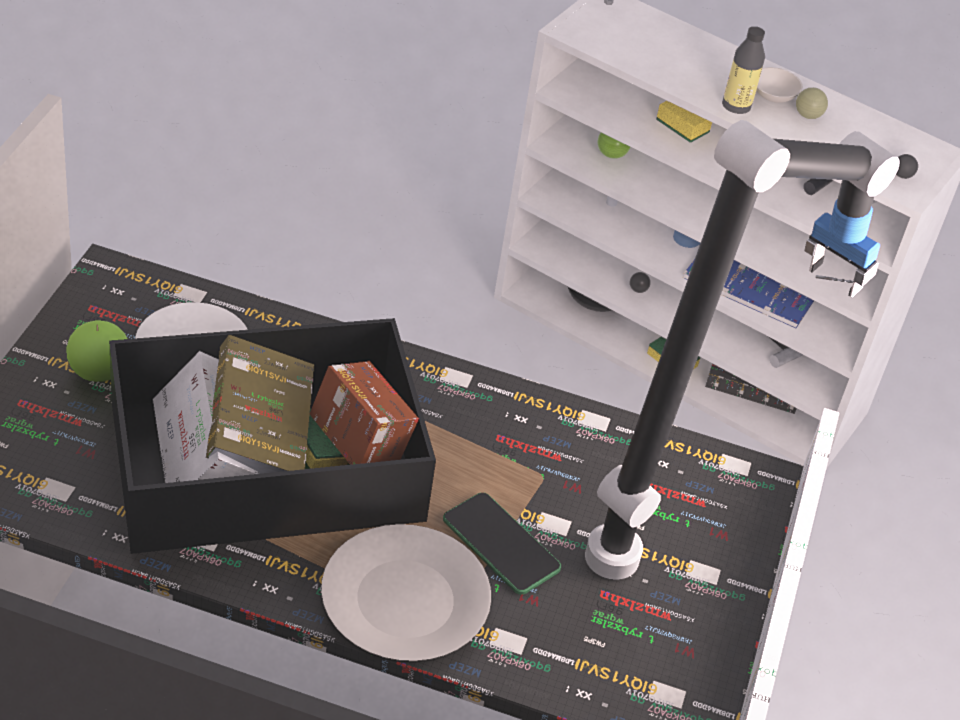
Input: Along the viewing direction, how far away is the box near (363, 414) (m)? No need to be exact. Answer in a sentence.
Output: Looking through the camera, the box near (363, 414) is about 2.2 metres away.
Input: What depth would a depth sensor at the camera report for the plate near (406, 592) (m)? No need to be exact. Answer in a sentence.
Output: Looking through the camera, the plate near (406, 592) is about 2.2 metres away.
Input: Depth of the book near (260, 407) from the viewer (m)? No need to be exact. Answer in a sentence.
Output: The book near (260, 407) sits 2.2 metres from the camera.
